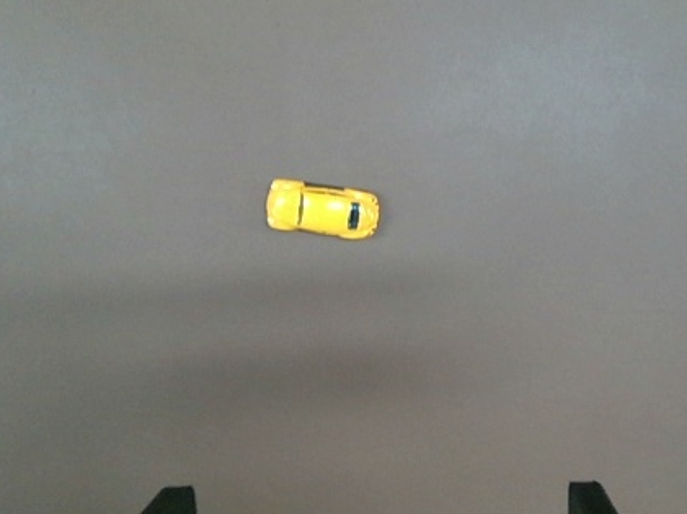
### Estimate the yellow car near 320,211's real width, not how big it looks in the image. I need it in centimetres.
approximately 4 cm

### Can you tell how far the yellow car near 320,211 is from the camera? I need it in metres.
approximately 0.57 m

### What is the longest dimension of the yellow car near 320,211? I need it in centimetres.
approximately 11 cm

